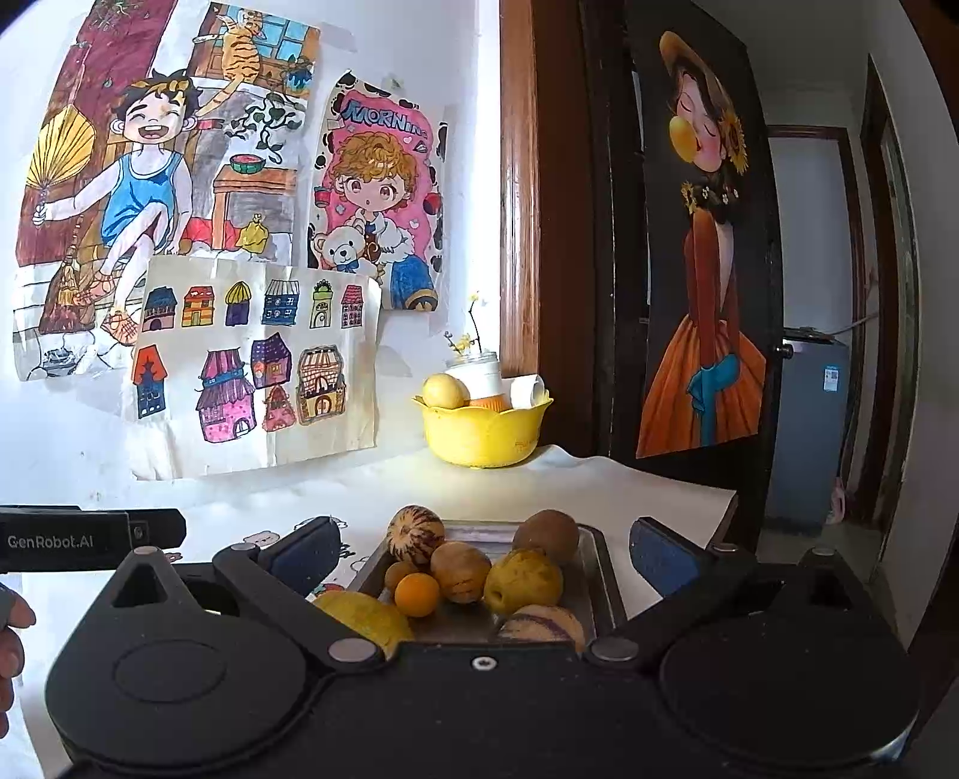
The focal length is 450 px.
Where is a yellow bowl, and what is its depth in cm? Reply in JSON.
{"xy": [485, 434], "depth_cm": 60.2}
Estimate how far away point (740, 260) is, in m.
1.06
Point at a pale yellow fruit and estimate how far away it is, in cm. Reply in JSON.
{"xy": [445, 390], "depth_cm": 59.5}
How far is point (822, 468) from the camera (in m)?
1.44
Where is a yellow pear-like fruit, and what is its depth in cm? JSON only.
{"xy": [523, 578], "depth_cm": 27.7}
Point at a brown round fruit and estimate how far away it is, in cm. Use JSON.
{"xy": [547, 536], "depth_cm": 34.9}
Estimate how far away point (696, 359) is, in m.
1.02
